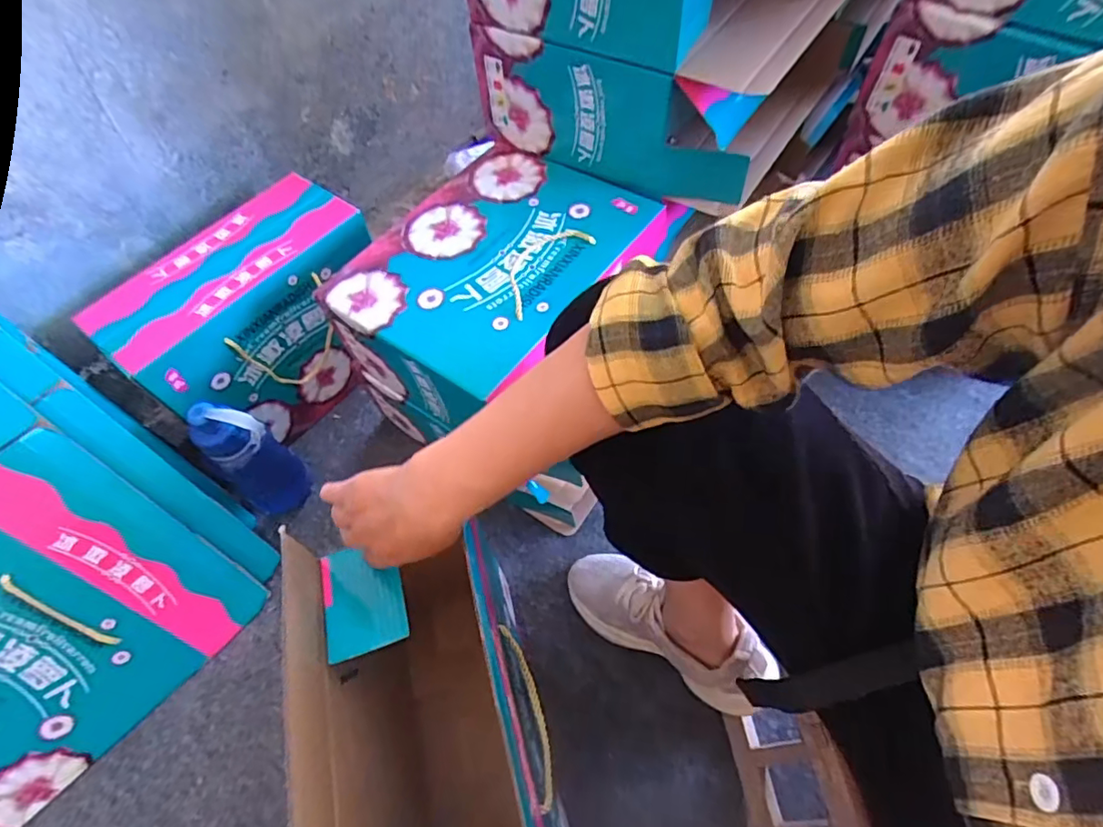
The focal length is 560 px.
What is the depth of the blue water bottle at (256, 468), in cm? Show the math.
Edges: (194, 404), (299, 509)
Actual span ≈ 19.0 cm
Span in pixels = √((299 − 194)² + (509 − 404)²) = 148 px
Depth = focal length × actual span / span in pixels = 560 × 19.0 / 148 = 71.9 cm
